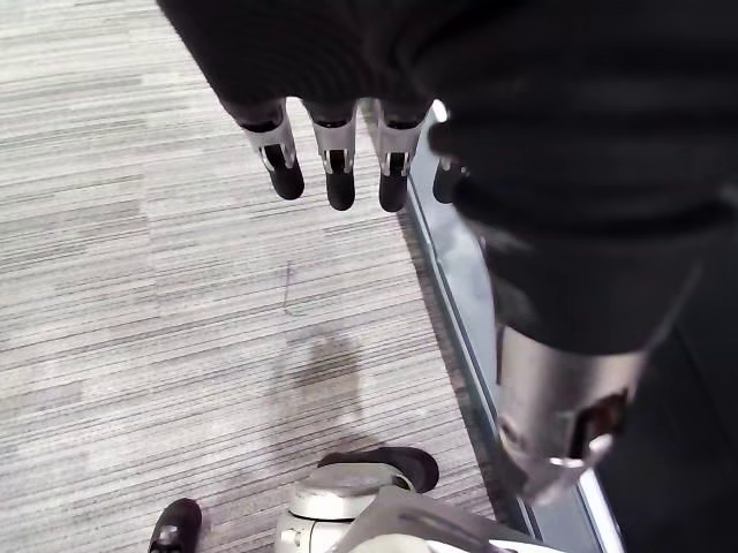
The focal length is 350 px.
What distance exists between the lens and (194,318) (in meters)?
0.58

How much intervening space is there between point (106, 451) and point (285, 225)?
443 millimetres

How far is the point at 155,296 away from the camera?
1.926 ft

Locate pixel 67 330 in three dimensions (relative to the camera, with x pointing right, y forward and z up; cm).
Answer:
(-49.5, 55.4, -7.0)

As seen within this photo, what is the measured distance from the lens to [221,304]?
594mm

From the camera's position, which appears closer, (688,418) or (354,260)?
(688,418)

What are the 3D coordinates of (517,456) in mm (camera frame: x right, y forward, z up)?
(43, 109, -53)

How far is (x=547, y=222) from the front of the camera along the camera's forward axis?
6.4 centimetres

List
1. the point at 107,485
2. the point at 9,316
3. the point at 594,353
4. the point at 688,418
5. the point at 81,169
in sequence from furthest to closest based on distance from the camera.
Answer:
the point at 81,169, the point at 9,316, the point at 107,485, the point at 688,418, the point at 594,353

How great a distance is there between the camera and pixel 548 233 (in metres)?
0.07

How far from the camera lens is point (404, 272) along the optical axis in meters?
0.64

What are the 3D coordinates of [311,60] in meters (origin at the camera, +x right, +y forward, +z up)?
(-0.014, 0.072, 0.046)

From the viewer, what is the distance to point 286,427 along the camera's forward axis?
0.54m

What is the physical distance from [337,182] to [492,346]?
1.202 ft

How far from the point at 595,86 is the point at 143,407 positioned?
0.66 m

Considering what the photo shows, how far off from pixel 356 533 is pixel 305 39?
0.23m

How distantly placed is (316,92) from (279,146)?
2.66 inches

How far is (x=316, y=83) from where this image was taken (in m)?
0.08

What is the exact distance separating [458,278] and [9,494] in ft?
2.32

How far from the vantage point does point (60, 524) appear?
0.47m

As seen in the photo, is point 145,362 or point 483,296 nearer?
point 483,296

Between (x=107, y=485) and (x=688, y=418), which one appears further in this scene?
(x=107, y=485)

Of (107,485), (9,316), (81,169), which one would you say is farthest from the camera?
(81,169)
